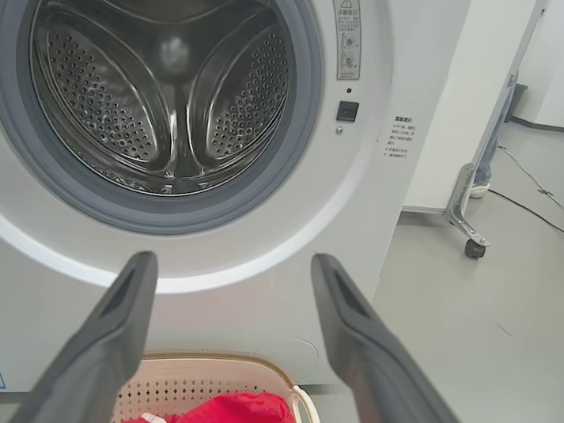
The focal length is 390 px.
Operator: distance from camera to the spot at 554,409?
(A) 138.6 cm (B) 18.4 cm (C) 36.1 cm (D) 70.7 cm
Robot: (D) 70.7 cm
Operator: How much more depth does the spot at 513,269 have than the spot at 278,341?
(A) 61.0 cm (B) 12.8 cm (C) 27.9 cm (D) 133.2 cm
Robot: (A) 61.0 cm
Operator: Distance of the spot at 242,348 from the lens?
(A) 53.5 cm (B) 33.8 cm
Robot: (A) 53.5 cm
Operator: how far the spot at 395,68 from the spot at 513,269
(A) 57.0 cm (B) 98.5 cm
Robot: (B) 98.5 cm
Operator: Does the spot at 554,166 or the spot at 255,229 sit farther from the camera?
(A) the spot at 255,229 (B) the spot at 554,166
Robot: (B) the spot at 554,166
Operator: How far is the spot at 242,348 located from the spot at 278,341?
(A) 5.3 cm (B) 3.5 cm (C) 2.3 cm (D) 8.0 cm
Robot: (A) 5.3 cm
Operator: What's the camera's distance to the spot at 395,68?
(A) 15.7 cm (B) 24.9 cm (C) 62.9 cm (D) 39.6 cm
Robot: (D) 39.6 cm
